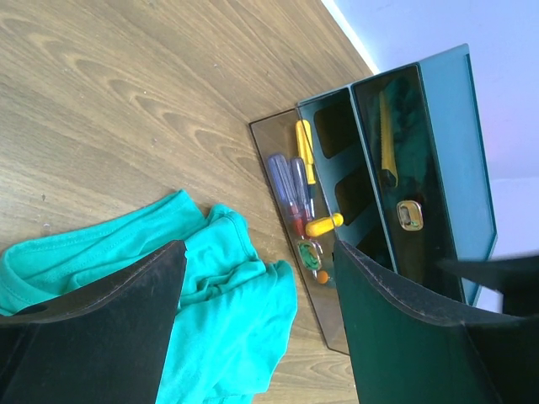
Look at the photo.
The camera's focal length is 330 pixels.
For alignment with the green cloth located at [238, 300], is a left correction of the hand required?
yes
What's the depth to the green cloth? [mm]
roughly 283mm
